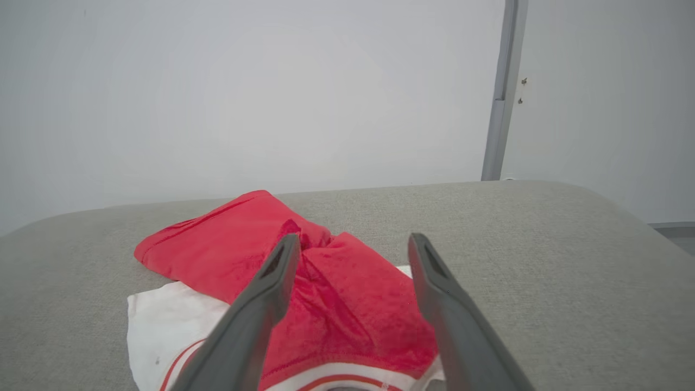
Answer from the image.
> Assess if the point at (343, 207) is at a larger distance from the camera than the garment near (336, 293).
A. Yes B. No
A
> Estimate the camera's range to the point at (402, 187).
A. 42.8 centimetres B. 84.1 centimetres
A
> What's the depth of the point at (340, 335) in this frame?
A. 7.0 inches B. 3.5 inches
A
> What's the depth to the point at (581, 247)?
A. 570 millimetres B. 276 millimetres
B
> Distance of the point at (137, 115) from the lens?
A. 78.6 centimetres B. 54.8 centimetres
B
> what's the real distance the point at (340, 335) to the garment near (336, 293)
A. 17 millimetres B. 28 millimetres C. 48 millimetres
B
